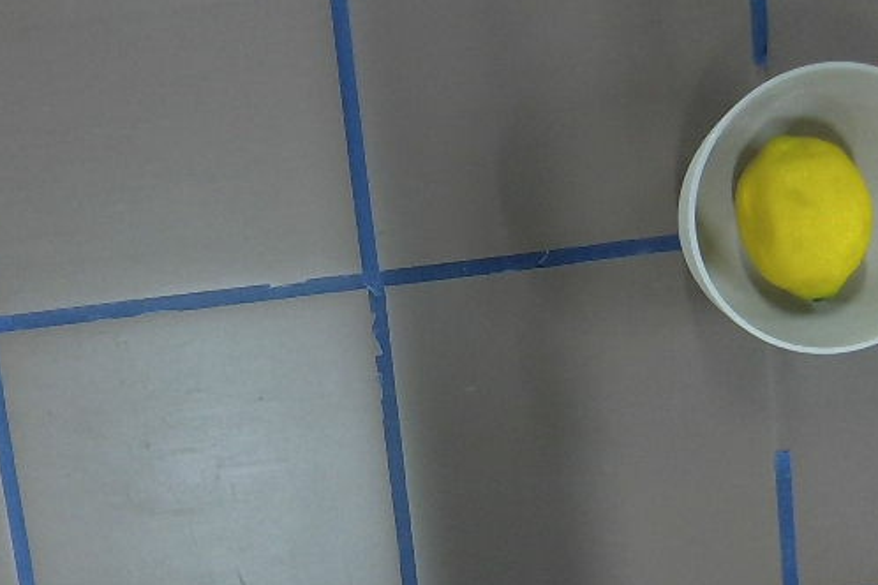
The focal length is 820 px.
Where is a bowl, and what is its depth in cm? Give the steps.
Location: (863, 108)
Endpoints: (804, 67), (804, 351)
Apparent size = 351 − 67 = 284 px
Real size ≈ 14.7 cm
Depth = focal length × real size / apparent size = 820 × 14.7 / 284 = 42.4 cm
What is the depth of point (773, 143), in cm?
45.4
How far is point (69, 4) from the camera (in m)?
0.477
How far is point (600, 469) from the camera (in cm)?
51.1
